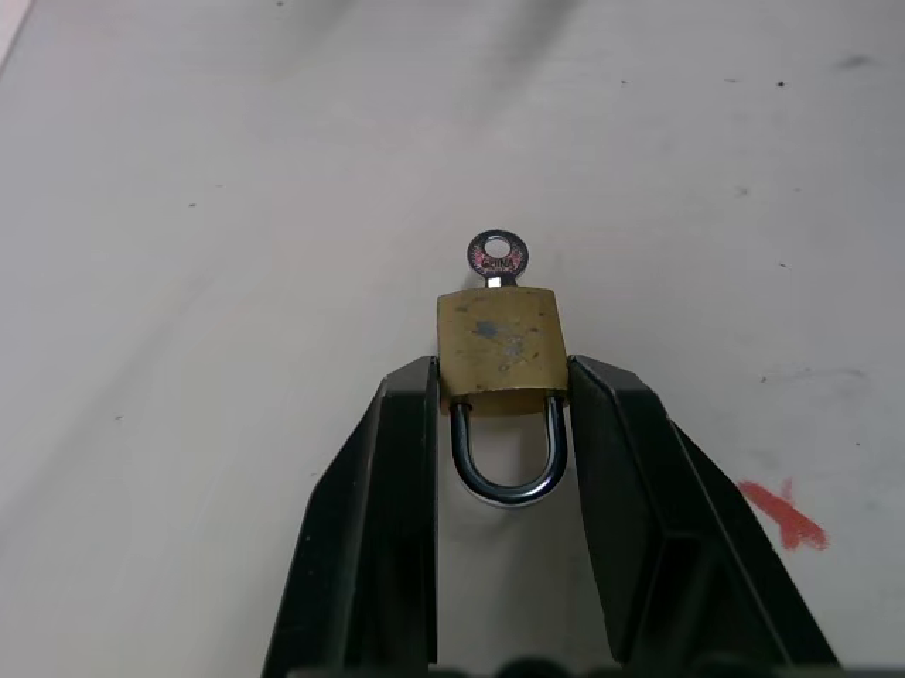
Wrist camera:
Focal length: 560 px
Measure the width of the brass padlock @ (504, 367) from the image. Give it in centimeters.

The real-world width of the brass padlock @ (504, 367) is close to 2.1 cm.

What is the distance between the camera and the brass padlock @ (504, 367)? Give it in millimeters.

The brass padlock @ (504, 367) appears at a camera distance of 93 mm.

